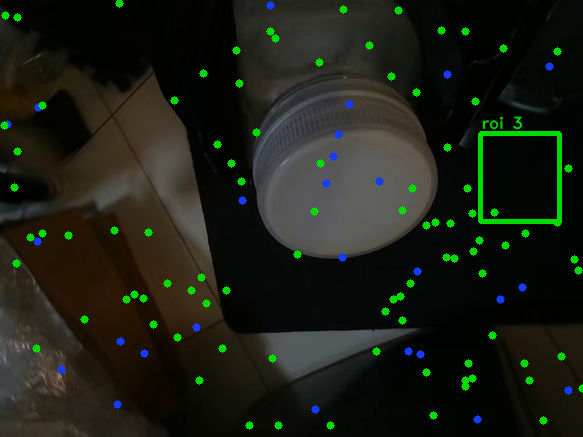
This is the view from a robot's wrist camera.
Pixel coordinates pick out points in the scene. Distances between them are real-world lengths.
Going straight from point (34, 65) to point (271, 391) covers 39 inches.
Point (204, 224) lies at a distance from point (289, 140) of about 33 inches.
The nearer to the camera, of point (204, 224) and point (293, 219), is point (293, 219).
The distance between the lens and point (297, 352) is 33 inches.
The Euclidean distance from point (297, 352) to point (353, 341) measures 5 inches.
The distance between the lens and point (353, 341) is 30 inches.
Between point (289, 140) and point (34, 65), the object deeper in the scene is point (34, 65).
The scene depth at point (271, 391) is 34 inches.
